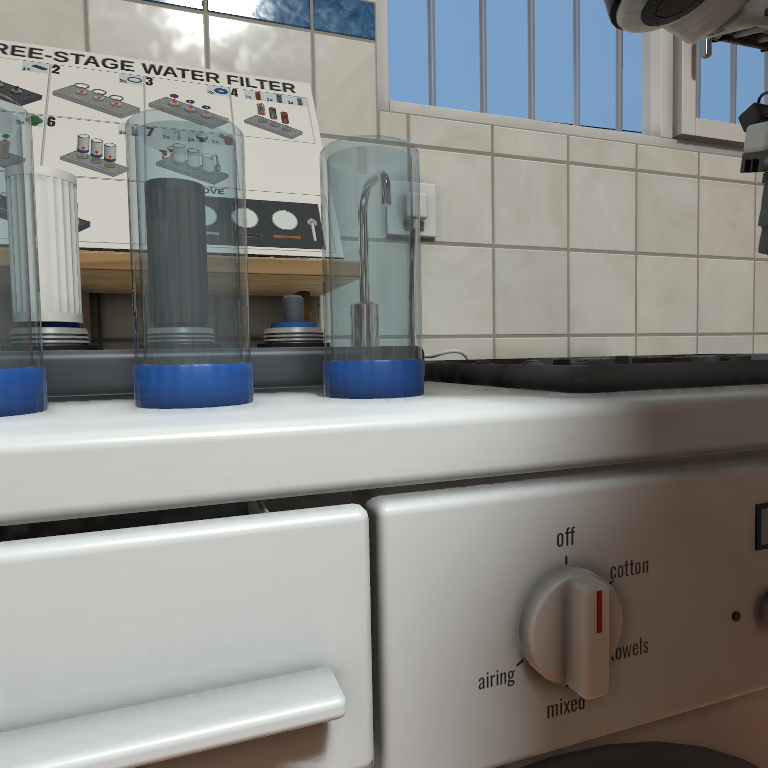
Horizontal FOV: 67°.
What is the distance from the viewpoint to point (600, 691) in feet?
0.765

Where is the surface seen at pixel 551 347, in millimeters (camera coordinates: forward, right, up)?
(1014, 293, 64)

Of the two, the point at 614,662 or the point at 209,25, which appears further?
the point at 209,25

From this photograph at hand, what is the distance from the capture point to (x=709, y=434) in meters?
0.287

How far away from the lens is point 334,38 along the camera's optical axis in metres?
0.863

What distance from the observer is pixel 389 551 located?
223 mm

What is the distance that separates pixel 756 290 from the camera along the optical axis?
117.4cm

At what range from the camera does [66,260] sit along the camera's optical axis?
388 millimetres

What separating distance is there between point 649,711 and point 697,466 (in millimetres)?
116

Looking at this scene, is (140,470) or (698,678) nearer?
(140,470)

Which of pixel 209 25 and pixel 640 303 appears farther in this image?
pixel 640 303

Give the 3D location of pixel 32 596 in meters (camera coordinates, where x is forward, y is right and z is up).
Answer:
(0.181, -0.109, -0.066)

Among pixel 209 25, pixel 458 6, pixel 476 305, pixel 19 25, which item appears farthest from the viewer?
pixel 458 6

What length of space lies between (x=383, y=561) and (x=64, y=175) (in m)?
0.338

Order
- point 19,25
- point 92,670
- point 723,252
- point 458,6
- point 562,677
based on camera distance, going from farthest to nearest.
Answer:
point 458,6
point 723,252
point 19,25
point 562,677
point 92,670

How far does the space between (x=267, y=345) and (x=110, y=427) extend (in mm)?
237

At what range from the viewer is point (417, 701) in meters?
0.229

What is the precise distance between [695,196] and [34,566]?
1238 millimetres

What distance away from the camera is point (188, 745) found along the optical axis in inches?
6.97

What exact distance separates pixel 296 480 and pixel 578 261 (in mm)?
926

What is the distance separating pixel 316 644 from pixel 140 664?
59 mm

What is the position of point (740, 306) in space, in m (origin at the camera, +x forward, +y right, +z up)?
(1.161, 0.713, 0.155)

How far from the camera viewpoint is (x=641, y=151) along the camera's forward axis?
1.062m
